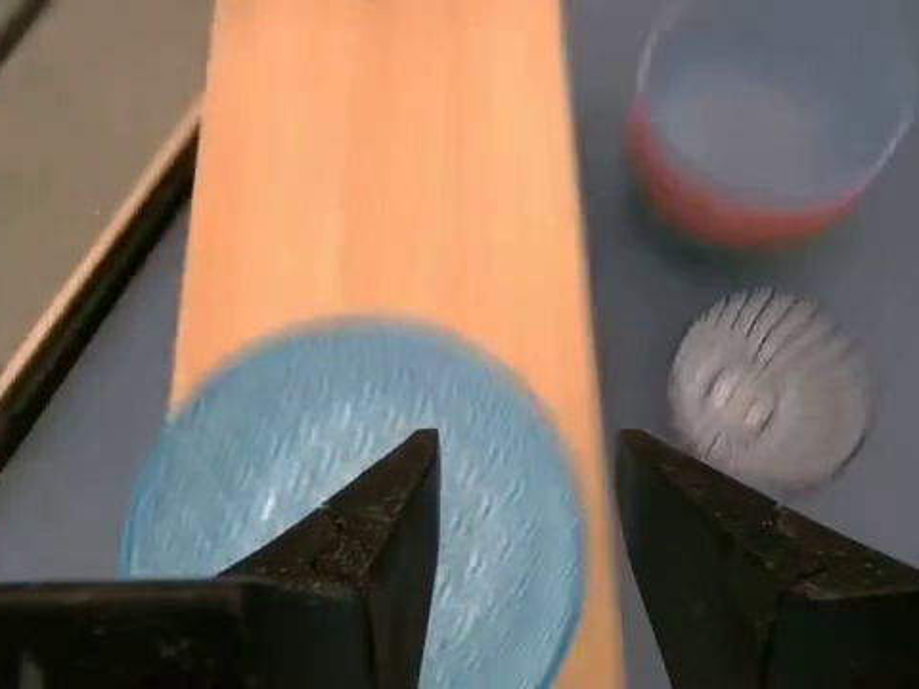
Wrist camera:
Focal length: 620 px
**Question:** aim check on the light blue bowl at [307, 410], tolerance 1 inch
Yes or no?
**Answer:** No.

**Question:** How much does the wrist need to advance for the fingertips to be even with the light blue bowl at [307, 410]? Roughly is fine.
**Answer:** 8 centimetres.

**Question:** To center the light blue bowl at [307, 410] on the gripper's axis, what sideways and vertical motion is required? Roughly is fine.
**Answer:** Left by 6 centimetres, down by 3 centimetres.

